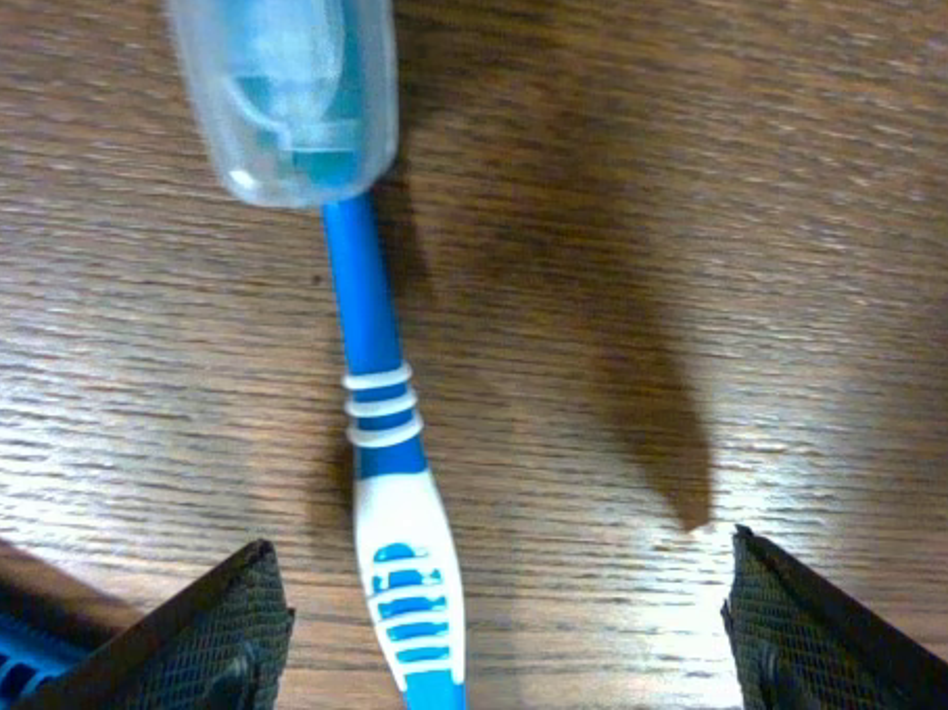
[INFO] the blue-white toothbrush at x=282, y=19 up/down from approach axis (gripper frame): 7.1 cm up
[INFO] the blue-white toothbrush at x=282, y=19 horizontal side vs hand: left
